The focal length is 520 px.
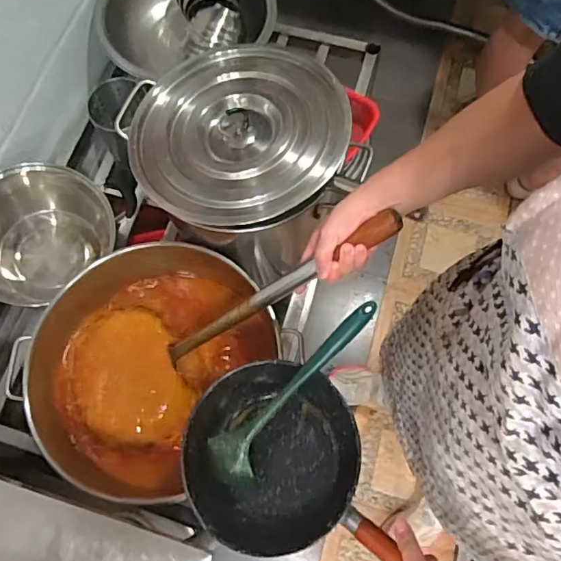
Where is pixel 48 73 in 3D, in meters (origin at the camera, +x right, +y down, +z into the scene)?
(-0.470, -0.419, 1.018)

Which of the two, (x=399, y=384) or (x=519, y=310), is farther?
(x=399, y=384)

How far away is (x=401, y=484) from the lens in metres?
1.294

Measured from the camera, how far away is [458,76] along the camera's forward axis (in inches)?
59.63

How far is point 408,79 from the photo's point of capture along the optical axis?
1.488 m

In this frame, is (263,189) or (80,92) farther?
(80,92)

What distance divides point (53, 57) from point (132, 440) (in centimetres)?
75.8

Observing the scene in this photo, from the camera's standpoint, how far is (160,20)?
3.530 ft

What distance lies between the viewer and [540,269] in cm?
24.8

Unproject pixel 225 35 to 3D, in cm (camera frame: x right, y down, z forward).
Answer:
(-10.9, -48.4, 99.3)

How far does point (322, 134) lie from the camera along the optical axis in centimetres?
69.2

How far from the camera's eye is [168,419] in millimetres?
775

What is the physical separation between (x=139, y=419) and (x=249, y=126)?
0.456 metres

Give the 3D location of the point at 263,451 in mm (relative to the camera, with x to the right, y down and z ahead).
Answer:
(-22, 218, 675)

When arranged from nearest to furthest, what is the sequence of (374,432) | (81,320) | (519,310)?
(519,310) → (81,320) → (374,432)

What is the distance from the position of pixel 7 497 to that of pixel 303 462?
335mm

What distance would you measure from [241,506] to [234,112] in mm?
518

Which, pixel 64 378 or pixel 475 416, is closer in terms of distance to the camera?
pixel 475 416

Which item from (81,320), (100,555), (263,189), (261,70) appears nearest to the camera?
(100,555)

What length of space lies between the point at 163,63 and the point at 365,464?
105.9cm

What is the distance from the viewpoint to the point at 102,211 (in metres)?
0.930

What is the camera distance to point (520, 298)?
0.261 metres

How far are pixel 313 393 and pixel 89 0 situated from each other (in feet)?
2.917
